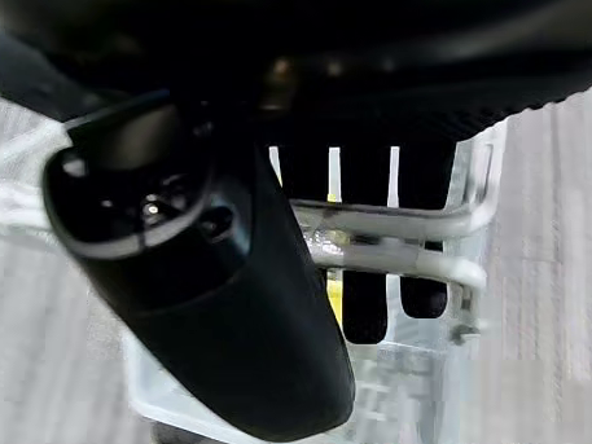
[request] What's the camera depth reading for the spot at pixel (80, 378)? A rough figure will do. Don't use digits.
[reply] Fifty-nine centimetres
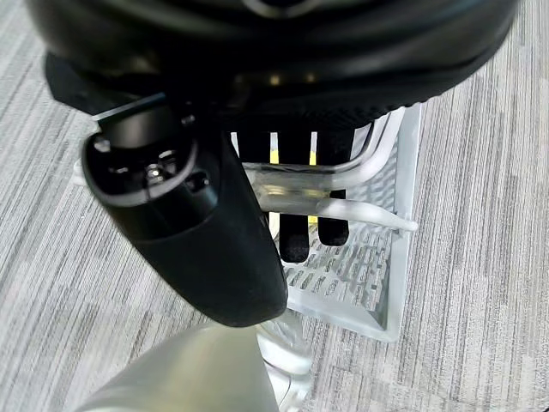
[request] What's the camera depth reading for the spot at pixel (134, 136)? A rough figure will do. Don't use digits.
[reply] Five centimetres
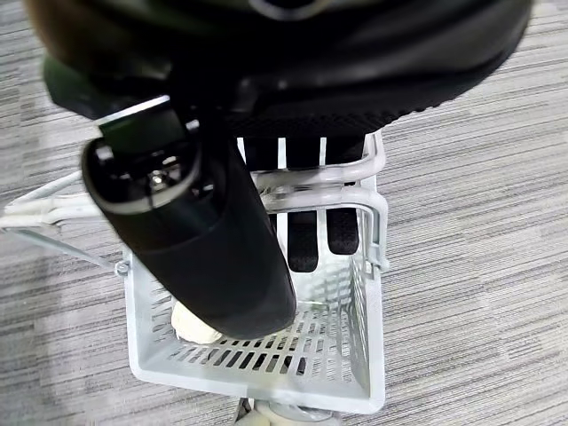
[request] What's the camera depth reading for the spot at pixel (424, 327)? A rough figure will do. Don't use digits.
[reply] Fifty-six centimetres
